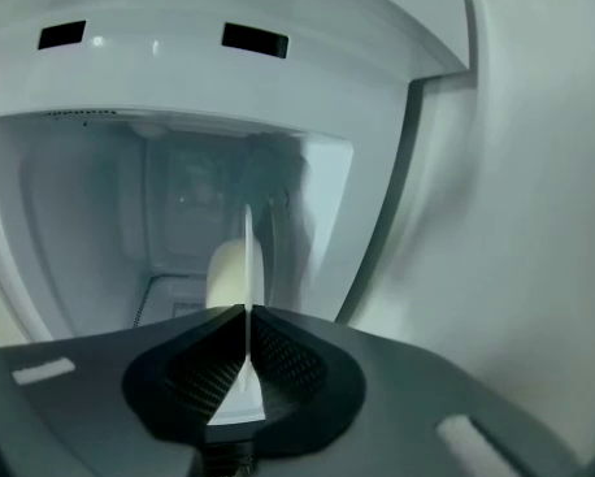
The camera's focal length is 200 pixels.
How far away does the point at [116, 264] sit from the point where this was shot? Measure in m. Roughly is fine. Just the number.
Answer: 0.21
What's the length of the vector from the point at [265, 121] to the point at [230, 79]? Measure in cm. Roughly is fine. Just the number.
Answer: 2
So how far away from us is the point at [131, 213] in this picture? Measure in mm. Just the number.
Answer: 248
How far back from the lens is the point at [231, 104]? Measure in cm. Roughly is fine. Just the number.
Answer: 6
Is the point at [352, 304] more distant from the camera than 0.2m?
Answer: no
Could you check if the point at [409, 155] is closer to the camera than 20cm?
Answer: yes
